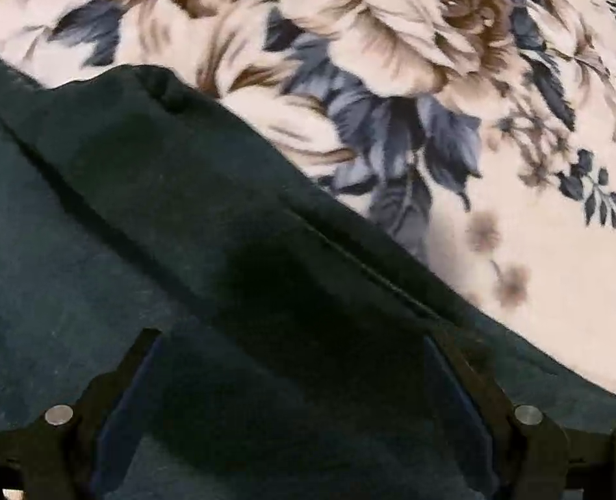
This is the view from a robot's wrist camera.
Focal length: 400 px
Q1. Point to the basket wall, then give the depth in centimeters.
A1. I don't see any basket wall in this image.

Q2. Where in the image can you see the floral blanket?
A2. column 418, row 13

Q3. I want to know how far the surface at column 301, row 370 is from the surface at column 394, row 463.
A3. Approximately 6.0 cm

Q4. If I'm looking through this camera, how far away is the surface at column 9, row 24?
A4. Approximately 16.7 cm

